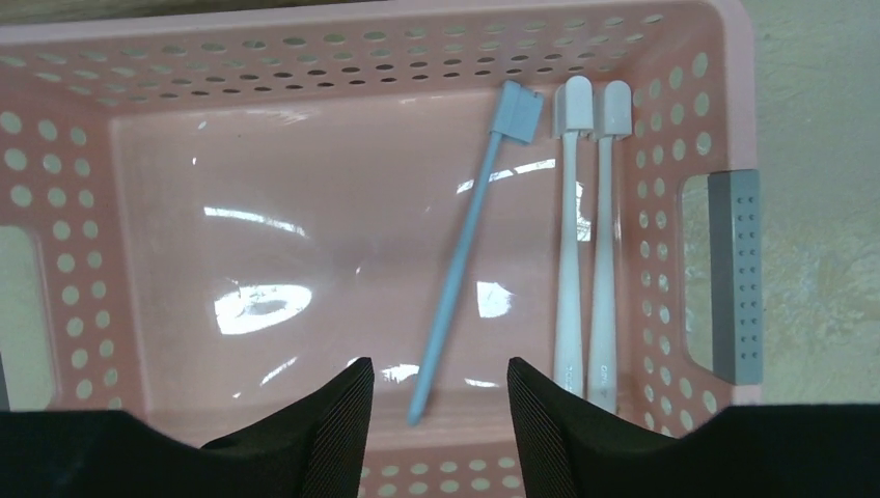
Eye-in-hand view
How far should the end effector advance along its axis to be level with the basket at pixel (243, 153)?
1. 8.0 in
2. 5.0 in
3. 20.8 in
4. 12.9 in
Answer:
2
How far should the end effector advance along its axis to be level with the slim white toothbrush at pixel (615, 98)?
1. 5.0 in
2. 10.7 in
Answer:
1
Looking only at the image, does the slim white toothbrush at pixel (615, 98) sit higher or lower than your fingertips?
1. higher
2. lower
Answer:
1
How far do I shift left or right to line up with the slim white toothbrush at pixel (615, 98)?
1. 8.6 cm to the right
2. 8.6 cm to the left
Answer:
1
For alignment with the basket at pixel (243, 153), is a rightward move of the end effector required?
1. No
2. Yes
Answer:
1
